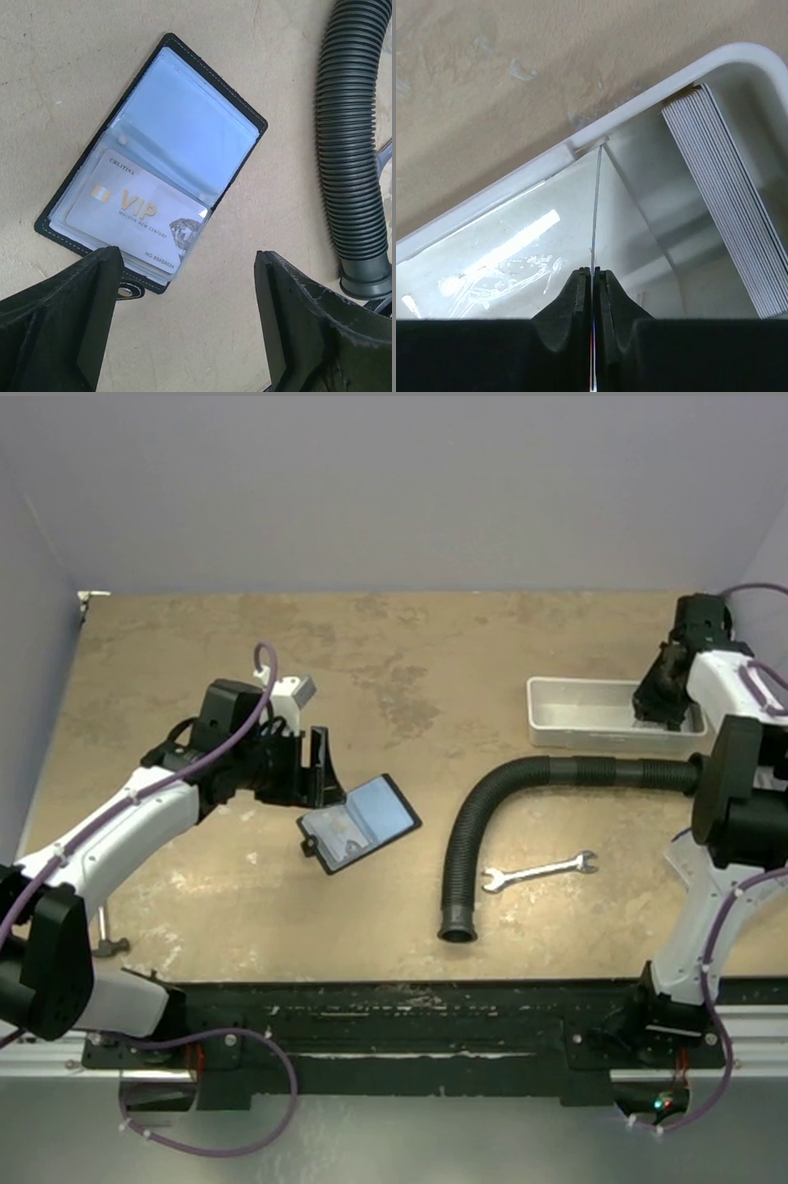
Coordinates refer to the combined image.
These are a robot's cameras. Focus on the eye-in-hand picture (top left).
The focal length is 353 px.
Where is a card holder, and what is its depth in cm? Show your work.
Location: (238, 114)
Opposite edges: (98, 128), (215, 208)
Apparent size = sqrt((215 - 98)^2 + (208 - 128)^2) = 142 px
Real size: about 10.2 cm
Depth = focal length * real size / apparent size = 353 * 10.2 / 142 = 25.4 cm
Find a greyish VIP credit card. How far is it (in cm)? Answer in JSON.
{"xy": [135, 214], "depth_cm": 23.7}
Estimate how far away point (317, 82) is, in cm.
30.9
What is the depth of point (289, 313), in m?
0.10
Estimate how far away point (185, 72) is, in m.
0.24
